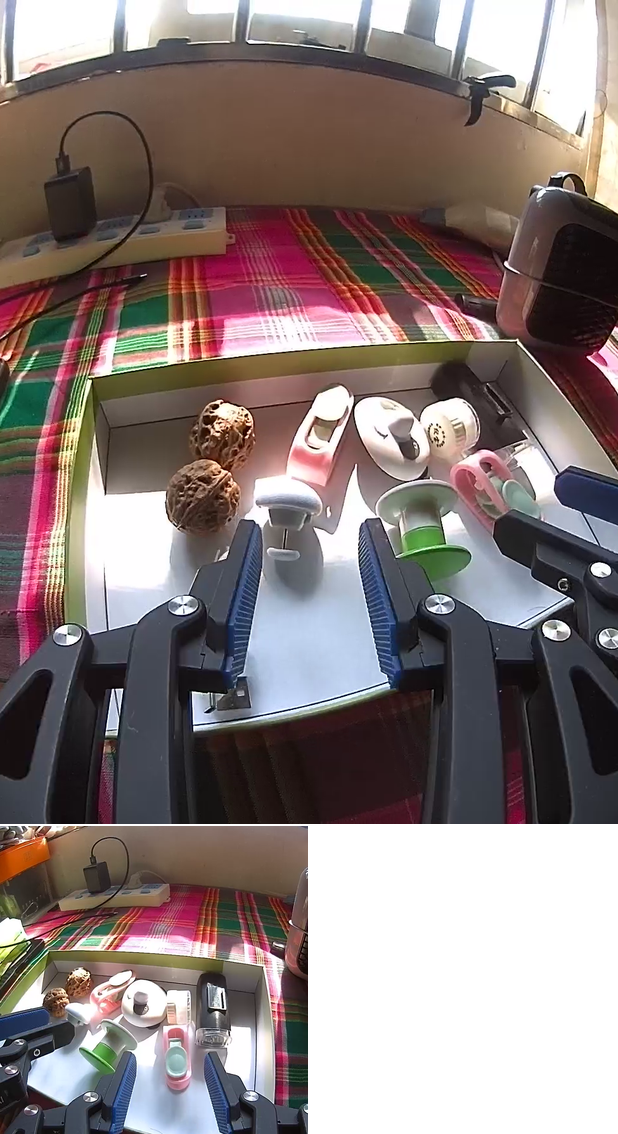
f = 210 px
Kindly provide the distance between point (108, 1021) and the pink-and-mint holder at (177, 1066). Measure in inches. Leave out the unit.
2.2
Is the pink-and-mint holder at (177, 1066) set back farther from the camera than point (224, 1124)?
yes
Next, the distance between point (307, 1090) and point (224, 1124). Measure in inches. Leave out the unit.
4.1
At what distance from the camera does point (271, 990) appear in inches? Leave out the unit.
7.4
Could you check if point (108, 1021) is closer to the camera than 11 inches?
yes
